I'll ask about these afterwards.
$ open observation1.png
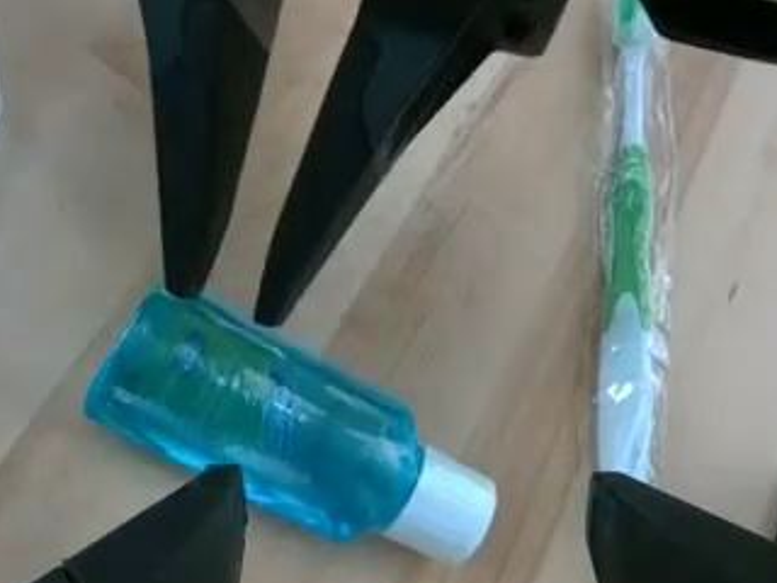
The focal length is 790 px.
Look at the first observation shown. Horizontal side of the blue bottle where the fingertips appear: right
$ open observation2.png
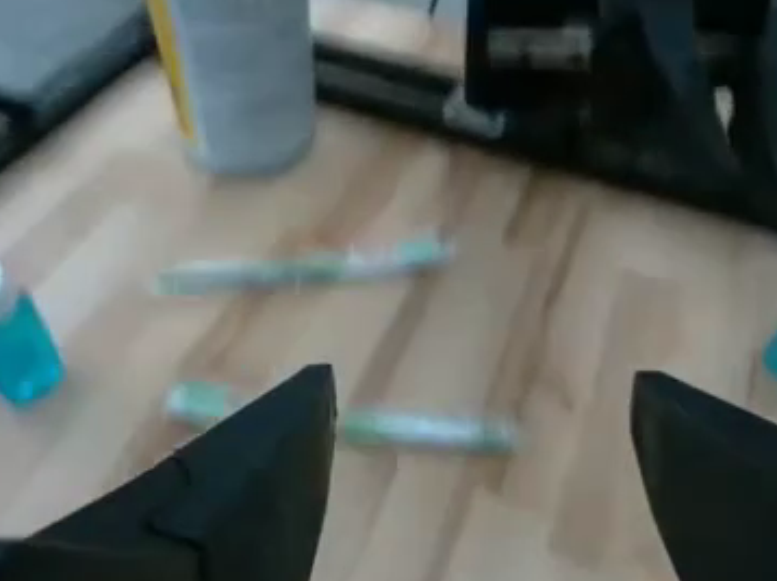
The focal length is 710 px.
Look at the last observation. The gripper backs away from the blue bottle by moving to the right.
